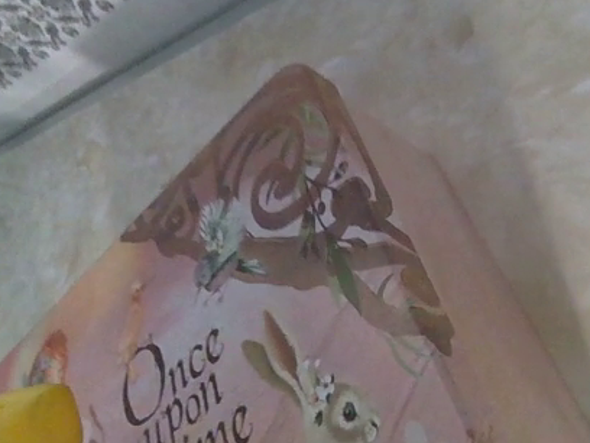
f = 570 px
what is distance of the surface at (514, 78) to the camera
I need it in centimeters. 23.0 centimeters
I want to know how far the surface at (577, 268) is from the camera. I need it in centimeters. 19.1 centimeters
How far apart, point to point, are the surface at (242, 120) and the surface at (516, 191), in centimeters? 10.9 centimeters
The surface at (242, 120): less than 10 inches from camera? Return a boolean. True
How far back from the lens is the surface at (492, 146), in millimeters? 229 millimeters
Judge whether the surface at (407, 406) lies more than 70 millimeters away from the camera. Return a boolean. True
